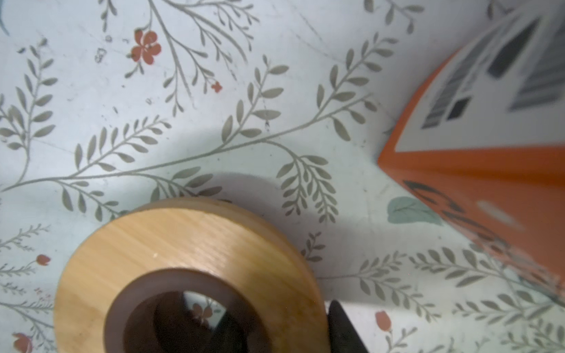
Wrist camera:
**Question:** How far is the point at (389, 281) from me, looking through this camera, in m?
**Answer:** 0.099

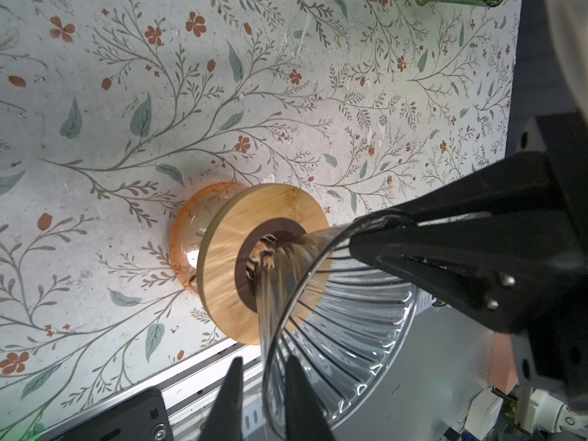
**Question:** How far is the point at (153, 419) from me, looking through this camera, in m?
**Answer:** 0.232

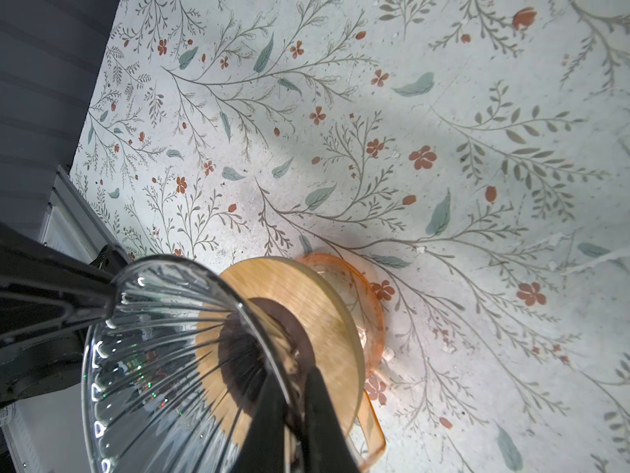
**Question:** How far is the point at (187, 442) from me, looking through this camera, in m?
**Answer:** 0.117

